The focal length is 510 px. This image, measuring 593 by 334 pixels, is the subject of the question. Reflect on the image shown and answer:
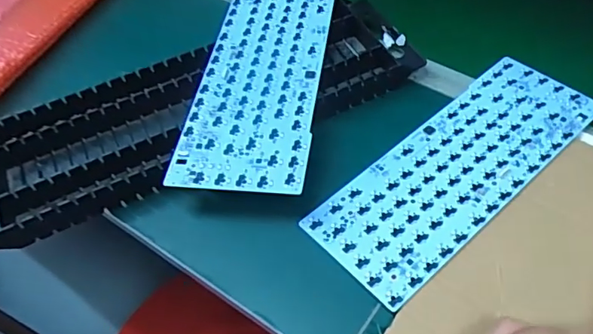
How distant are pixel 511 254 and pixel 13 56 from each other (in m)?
0.57

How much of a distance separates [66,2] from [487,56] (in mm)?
652

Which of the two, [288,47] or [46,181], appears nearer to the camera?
[46,181]

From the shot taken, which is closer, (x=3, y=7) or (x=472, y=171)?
(x=472, y=171)

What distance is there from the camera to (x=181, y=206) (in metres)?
0.50

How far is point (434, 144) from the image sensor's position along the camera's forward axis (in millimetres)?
493

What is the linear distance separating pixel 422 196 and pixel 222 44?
276 mm

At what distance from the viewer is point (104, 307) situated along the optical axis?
117.8 centimetres

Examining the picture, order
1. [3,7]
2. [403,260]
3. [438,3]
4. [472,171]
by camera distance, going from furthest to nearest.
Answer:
1. [438,3]
2. [3,7]
3. [472,171]
4. [403,260]

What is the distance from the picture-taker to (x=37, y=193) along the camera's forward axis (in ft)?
1.64

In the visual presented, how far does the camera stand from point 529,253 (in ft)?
1.35

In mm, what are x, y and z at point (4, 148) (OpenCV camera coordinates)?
(-278, -18, 526)

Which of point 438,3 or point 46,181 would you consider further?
point 438,3

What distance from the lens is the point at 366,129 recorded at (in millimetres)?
556

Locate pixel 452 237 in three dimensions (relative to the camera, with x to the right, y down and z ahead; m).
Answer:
(0.134, 0.061, 0.421)

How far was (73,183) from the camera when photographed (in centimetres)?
50.8

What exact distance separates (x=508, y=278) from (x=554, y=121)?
0.613 ft

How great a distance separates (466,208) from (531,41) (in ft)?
1.79

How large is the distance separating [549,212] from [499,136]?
3.70 inches

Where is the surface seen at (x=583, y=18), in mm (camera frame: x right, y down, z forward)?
(474, -246, 794)

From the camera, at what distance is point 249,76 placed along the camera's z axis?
1.757 feet

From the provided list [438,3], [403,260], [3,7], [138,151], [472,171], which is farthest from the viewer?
[438,3]

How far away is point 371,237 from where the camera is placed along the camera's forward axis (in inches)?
17.16
